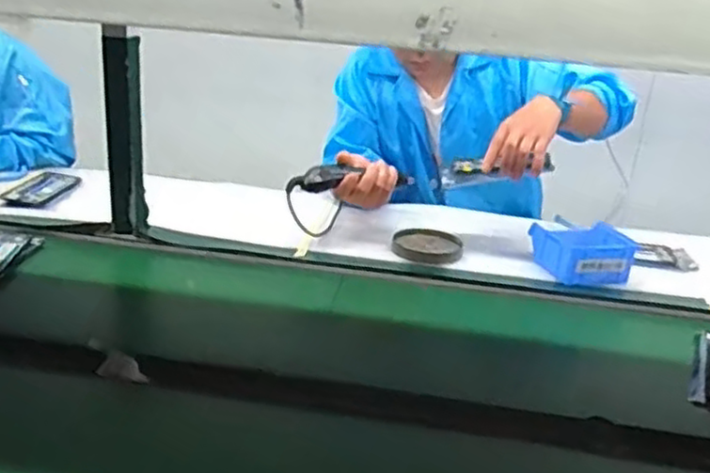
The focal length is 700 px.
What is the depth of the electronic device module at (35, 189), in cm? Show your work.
Edge pixels: (0, 197), (80, 178)
True size: about 15.5 cm
Apparent size = sqrt((80 - 0)^2 + (197 - 178)^2) = 82 px
Depth = focal length * true size / apparent size = 700 * 15.5 / 82 = 132.3 cm
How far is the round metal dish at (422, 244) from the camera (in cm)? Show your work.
Edge pixels: (391, 241), (463, 251)
True size: about 11.8 cm
Apparent size = sqrt((463 - 391)^2 + (251 - 241)^2) = 73 px
Depth = focal length * true size / apparent size = 700 * 11.8 / 73 = 113.2 cm
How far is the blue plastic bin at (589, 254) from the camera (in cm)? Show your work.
Edge pixels: (532, 253), (636, 250)
True size: about 16.4 cm
Apparent size = sqrt((636 - 532)^2 + (253 - 250)^2) = 104 px
Depth = focal length * true size / apparent size = 700 * 16.4 / 104 = 110.4 cm
